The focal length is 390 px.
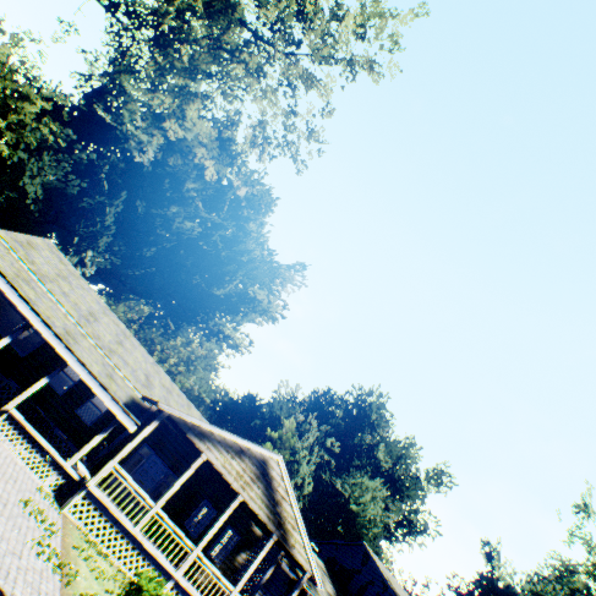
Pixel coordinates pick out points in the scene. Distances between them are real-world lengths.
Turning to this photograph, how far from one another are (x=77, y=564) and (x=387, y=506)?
4345cm

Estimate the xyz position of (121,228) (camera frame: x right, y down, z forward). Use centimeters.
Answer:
(-2004, -816, 4508)

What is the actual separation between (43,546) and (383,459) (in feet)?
156

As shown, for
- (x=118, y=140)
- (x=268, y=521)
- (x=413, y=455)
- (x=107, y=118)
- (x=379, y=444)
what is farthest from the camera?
(x=413, y=455)

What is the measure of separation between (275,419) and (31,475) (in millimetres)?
40198

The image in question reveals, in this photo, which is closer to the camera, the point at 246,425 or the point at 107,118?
the point at 107,118

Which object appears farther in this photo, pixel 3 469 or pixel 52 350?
pixel 52 350

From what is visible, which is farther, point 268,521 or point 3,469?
point 268,521

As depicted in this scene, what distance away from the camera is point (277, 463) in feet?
62.5

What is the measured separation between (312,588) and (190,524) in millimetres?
9274

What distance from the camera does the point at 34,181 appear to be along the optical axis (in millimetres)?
37438

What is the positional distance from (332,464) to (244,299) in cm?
2369

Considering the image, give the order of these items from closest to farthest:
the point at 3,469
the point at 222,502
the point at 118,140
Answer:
1. the point at 3,469
2. the point at 222,502
3. the point at 118,140

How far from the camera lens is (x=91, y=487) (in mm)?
15348

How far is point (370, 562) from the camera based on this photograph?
1339 inches

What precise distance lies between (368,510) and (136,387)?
3303cm

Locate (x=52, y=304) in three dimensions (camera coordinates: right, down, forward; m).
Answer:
(-11.08, 0.18, 18.30)

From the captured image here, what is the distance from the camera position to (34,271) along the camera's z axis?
18615 millimetres

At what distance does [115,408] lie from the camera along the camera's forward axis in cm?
1606

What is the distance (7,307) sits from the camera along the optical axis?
27193 mm

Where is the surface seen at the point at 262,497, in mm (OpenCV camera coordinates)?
(-1536, 8814, 18514)

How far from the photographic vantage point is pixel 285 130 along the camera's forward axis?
70.9 feet

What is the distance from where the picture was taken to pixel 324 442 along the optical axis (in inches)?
2074
